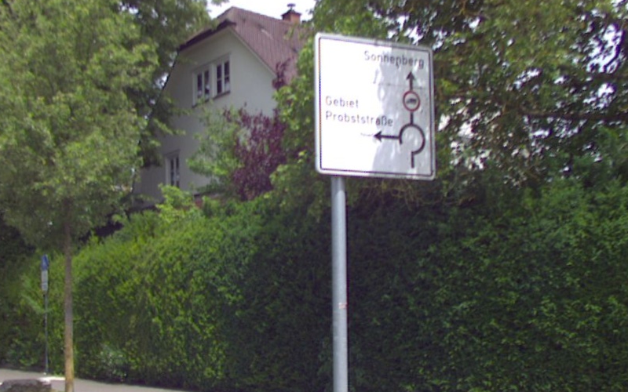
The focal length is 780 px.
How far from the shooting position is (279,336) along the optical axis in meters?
14.2

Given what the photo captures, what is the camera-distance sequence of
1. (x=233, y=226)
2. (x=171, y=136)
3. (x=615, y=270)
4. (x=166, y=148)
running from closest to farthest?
(x=615, y=270) → (x=233, y=226) → (x=171, y=136) → (x=166, y=148)

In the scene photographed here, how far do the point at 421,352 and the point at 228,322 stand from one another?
4.48m

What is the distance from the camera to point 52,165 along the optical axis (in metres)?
12.4

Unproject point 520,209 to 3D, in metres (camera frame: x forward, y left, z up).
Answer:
(11.45, -2.83, -0.22)

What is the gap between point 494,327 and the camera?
1125 cm

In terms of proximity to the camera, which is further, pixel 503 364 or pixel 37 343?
pixel 37 343

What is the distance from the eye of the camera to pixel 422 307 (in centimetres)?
1193

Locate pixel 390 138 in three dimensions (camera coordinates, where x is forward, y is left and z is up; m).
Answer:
(9.18, -0.83, 0.61)

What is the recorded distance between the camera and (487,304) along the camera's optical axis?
446 inches

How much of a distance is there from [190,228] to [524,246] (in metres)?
8.03

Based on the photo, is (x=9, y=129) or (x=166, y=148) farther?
(x=166, y=148)

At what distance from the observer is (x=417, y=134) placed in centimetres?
935

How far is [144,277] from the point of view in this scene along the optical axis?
1710cm

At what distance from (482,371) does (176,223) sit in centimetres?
1010

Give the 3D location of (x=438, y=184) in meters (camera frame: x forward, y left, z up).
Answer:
(12.45, -1.86, 0.15)

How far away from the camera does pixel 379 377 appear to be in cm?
1238

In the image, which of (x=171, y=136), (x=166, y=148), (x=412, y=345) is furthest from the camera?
(x=166, y=148)

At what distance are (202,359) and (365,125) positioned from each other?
794 centimetres

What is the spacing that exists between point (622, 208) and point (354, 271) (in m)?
4.08

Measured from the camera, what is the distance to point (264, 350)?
14.2 m

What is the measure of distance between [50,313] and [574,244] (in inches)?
561

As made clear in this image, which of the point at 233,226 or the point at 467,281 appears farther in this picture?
the point at 233,226
